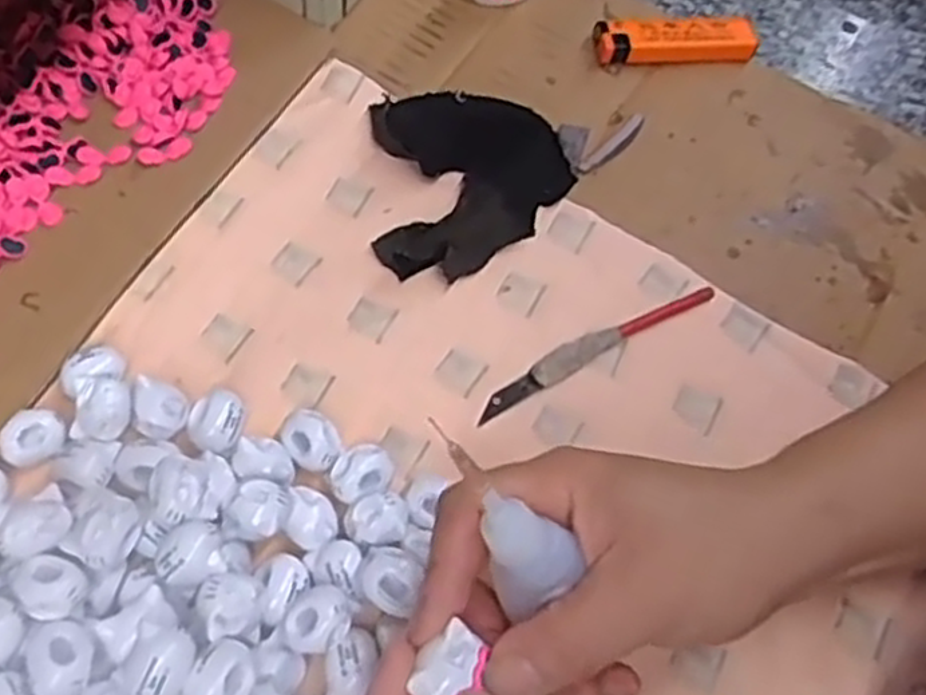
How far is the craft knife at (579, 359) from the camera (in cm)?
40.9
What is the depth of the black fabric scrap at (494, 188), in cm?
43.7
